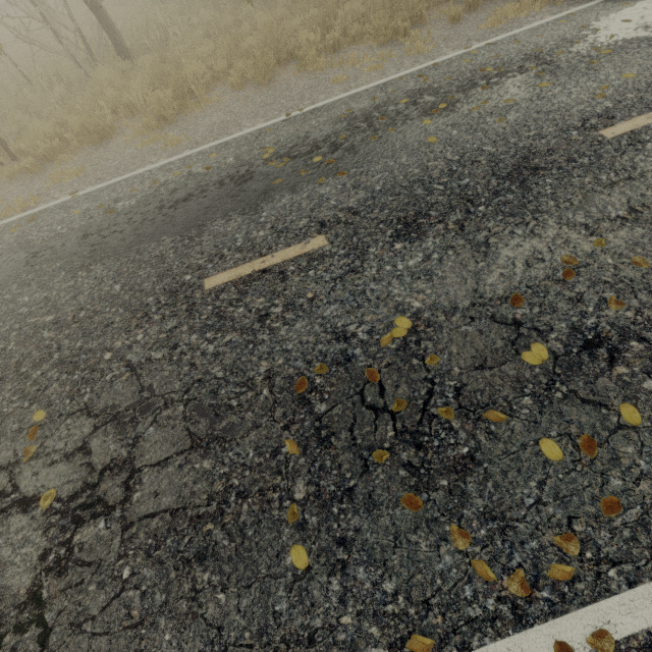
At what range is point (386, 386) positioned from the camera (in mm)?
2736

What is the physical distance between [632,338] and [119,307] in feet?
16.5

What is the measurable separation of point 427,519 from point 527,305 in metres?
1.96

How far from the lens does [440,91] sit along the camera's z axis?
17.2ft

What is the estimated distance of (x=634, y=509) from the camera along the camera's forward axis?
2055 mm

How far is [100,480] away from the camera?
2779 millimetres

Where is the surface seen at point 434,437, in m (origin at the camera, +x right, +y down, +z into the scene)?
(0.82, 0.84, 2.47)

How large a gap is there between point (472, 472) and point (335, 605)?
4.10 ft

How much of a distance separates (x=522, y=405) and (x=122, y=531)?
127 inches

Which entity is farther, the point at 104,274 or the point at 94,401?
the point at 104,274

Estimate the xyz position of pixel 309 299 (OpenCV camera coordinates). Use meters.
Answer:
(-0.17, -0.28, 3.37)

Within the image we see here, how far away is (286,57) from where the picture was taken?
800 centimetres

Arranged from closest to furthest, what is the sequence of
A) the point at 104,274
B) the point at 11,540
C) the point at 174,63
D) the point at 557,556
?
the point at 557,556, the point at 11,540, the point at 104,274, the point at 174,63

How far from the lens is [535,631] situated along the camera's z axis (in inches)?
73.7

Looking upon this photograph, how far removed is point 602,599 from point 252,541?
2.18 m

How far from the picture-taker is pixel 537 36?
5.62 meters

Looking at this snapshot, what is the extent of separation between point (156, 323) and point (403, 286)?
2.70m

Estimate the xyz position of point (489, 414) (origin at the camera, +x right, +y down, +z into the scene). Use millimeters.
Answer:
(1237, 667, 2467)

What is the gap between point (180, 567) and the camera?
92.1 inches

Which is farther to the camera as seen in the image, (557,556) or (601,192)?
(601,192)

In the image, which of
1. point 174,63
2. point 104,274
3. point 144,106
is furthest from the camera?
point 174,63

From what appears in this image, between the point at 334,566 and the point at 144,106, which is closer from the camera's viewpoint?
the point at 334,566

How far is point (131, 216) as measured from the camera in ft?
16.4
